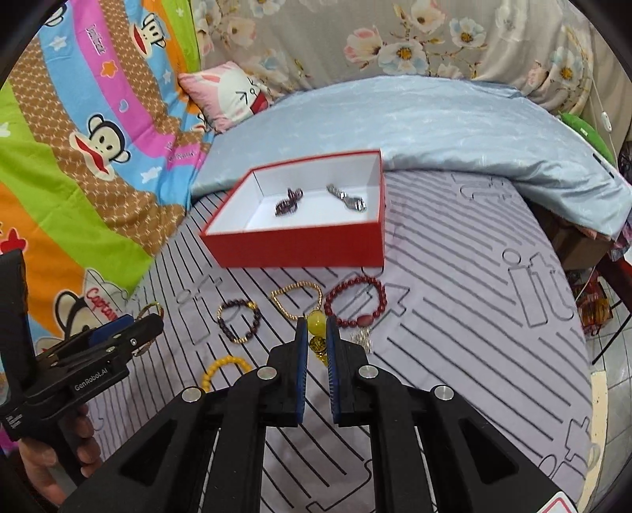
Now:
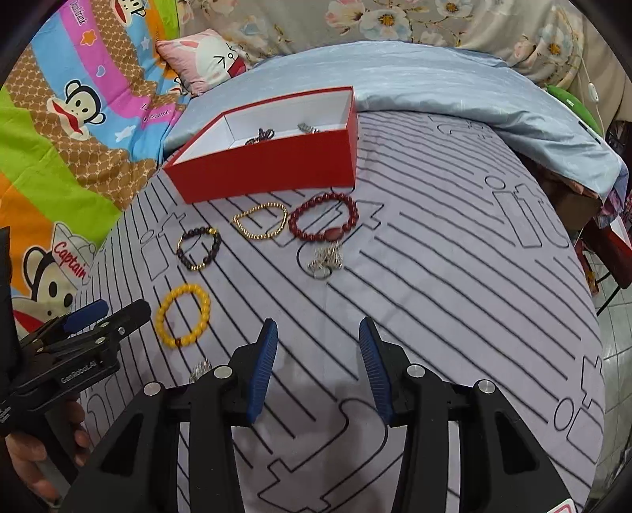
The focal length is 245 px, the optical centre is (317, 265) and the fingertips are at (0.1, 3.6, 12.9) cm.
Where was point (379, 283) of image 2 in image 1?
[402, 368]
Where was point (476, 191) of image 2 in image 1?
[493, 270]
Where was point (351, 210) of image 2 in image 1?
[381, 295]
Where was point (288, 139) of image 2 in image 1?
[322, 227]
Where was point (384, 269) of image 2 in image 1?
[407, 355]
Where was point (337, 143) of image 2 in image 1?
[368, 232]
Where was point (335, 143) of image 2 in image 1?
[367, 232]
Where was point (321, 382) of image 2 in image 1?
[351, 446]
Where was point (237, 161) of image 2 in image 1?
[272, 241]
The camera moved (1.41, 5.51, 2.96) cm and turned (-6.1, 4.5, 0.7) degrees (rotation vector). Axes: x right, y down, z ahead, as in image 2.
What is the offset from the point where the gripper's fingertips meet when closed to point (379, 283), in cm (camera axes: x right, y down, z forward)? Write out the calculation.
Same point in image 1: (402, 368)
Lens distortion: too large to triangulate
Depth ≈ 17.7 cm
Right of the camera = (x - centre x) × depth / focal length = (379 - 317) × 17.7 / 245 = 4.5 cm
Down from the camera = (y - centre y) × depth / focal length = (283 - 265) × 17.7 / 245 = 1.3 cm
From the fingertips = (right, down, depth) - fingertips = (4.5, 1.3, 17.7) - (0.1, 3.6, 12.9) = (4.4, -2.3, 4.8) cm
Is that point where the fingertips would close? no
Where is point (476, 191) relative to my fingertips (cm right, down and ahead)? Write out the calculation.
Same point in image 1: (493, 270)
Lens distortion: too large to triangulate
Depth ≈ 20.7 cm
Right of the camera ≈ 16.5 cm
Down from the camera ≈ -7.7 cm
From the fingertips = (right, down, depth) - fingertips = (16.5, -7.7, 20.7) - (0.1, 3.6, 12.9) = (16.4, -11.3, 7.8) cm
Is that point where the fingertips would close? no
